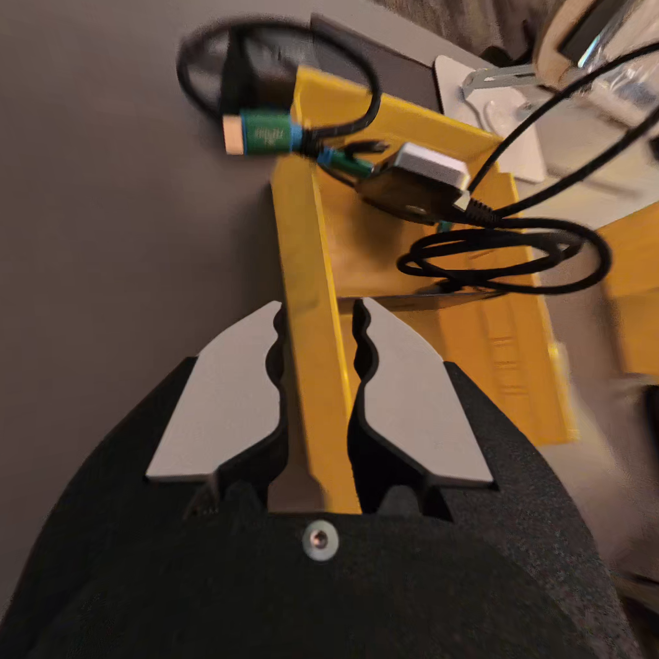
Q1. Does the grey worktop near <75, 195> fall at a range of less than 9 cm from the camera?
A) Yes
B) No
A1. B

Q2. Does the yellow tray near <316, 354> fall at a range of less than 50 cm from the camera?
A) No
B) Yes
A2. B

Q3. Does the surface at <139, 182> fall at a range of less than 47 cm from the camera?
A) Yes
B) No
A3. A

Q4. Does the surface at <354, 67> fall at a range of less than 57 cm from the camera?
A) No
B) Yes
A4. B

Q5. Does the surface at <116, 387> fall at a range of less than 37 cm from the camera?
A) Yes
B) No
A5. A

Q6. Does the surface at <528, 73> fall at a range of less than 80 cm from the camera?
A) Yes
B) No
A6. A

